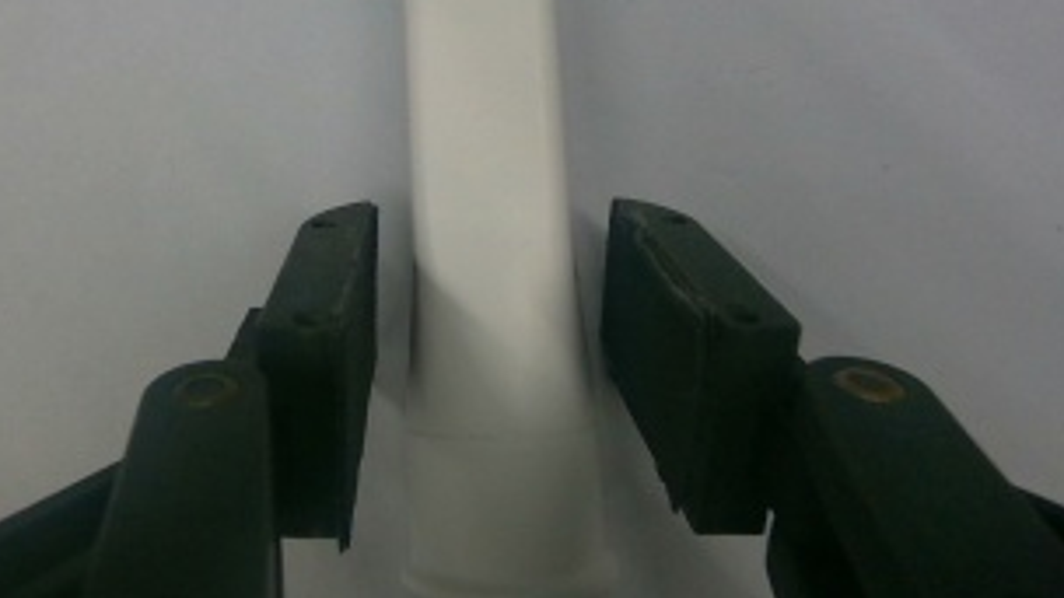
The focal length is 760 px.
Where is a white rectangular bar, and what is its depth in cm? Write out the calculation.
Location: (491, 236)
Edge pixels: (414, 244), (572, 244)
Size in the image = 572 − 414 = 158 px
Actual size ≈ 1.7 cm
Distance = focal length × actual size ÷ size in the image = 760 × 1.7 ÷ 158 = 8.2 cm
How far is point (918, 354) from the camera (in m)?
0.107
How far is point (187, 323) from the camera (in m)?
0.116
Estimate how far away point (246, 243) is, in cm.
11.7
